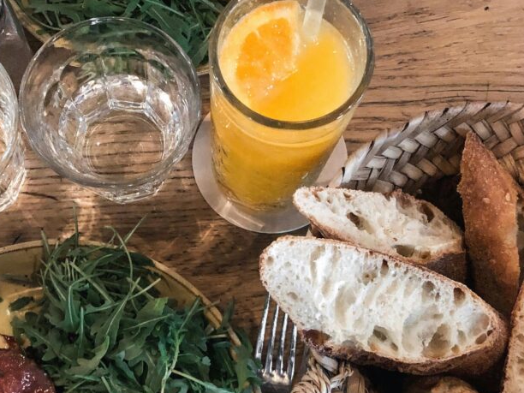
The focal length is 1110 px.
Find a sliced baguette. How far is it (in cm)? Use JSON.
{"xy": [381, 308], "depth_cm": 54.2}
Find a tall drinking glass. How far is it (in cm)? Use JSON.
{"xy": [269, 140], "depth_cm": 56.2}
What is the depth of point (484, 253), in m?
0.571
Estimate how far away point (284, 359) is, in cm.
60.2
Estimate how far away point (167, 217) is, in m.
0.643
